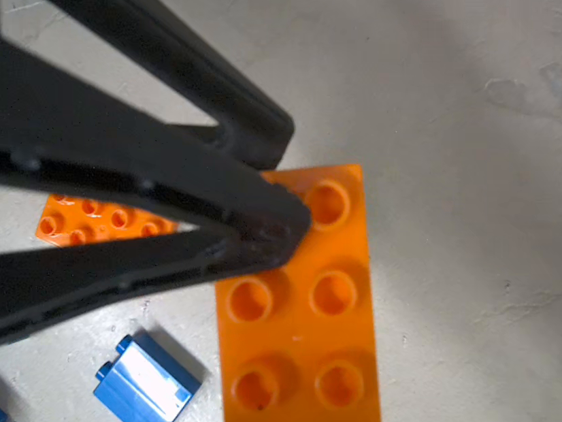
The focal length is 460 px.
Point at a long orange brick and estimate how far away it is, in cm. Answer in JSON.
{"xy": [302, 346], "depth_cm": 10.3}
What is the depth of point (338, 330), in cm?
10.3
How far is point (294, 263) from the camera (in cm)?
10.1
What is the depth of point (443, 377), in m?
0.223
